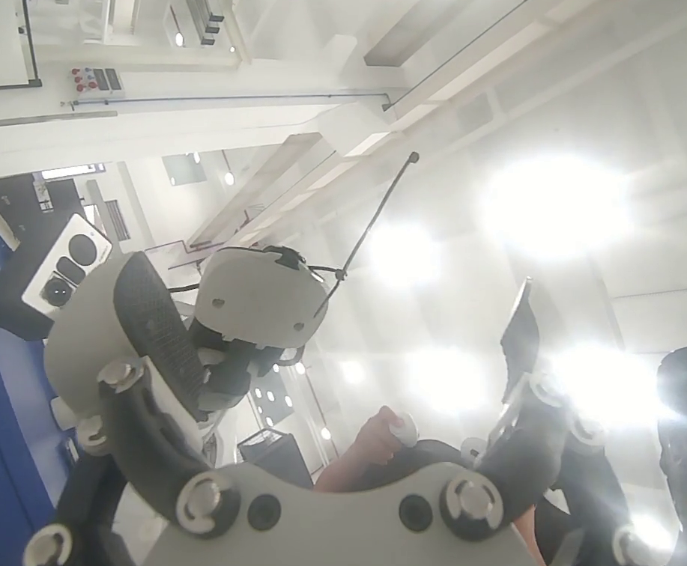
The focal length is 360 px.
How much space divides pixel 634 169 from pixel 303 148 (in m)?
5.068

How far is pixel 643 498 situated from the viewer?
467.1 cm

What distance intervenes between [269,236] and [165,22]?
16.926 feet

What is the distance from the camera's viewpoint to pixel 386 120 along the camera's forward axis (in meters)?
5.386

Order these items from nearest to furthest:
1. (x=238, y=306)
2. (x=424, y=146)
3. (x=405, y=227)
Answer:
(x=238, y=306), (x=424, y=146), (x=405, y=227)

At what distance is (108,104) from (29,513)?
431.7cm

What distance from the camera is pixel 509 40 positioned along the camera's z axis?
3875 millimetres

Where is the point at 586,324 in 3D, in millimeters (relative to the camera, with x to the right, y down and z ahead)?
(3354, 578, 4852)

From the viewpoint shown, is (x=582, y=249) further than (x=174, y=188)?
No

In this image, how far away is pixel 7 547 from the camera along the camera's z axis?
0.433 meters

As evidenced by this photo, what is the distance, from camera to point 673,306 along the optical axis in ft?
13.636

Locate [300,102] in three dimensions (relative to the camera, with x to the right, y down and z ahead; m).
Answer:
(-0.574, -2.384, 4.586)

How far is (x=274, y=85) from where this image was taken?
444.0cm

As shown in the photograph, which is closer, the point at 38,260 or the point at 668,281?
the point at 38,260

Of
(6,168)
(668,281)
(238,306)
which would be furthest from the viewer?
(668,281)

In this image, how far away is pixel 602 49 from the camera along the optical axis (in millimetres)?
3784

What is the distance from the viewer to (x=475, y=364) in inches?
239.07

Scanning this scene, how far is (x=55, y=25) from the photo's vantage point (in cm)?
434.5

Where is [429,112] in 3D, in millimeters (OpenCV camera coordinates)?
(1381, -2727, 5562)

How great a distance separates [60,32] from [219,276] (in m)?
6.617

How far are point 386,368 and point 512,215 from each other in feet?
12.692

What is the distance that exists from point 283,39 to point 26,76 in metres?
3.300
